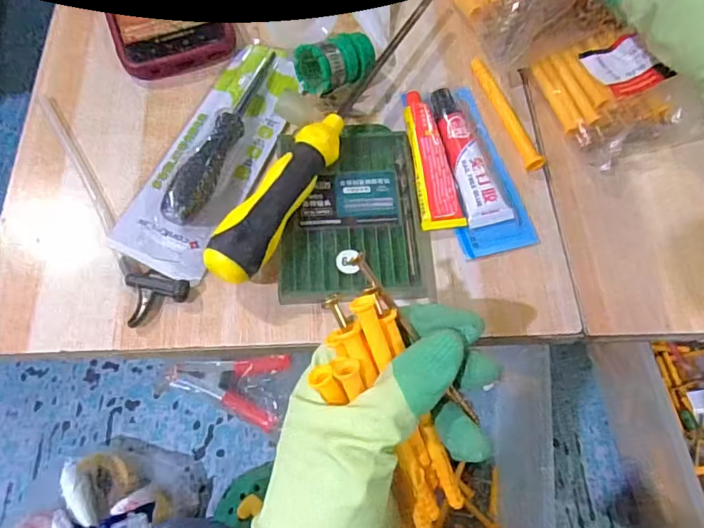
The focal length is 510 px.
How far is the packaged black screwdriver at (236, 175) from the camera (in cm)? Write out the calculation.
Opposite edges: (272, 49), (149, 268)
True size across the view ≈ 15.9 cm
Size in the image = √((272 − 149)² + (268 − 49)²) = 251 px
Distance = focal length × true size ÷ size in the image = 510 × 15.9 ÷ 251 = 32.3 cm
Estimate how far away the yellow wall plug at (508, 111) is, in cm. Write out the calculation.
Opposite edges: (475, 57), (538, 169)
True size across the view ≈ 8.8 cm
Size in the image = √((538 − 475)² + (169 − 57)²) = 129 px
Distance = focal length × true size ÷ size in the image = 510 × 8.8 ÷ 129 = 34.8 cm
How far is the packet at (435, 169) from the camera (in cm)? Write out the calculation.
Opposite edges: (418, 92), (440, 229)
True size across the view ≈ 8.9 cm
Size in the image = √((440 − 418)² + (229 − 92)²) = 139 px
Distance = focal length × true size ÷ size in the image = 510 × 8.9 ÷ 139 = 32.7 cm
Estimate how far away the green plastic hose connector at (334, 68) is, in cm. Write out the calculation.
Opposite edges: (296, 76), (375, 52)
True size across the view ≈ 5.4 cm
Size in the image = √((375 − 296)² + (76 − 52)²) = 83 px
Distance = focal length × true size ÷ size in the image = 510 × 5.4 ÷ 83 = 33.2 cm
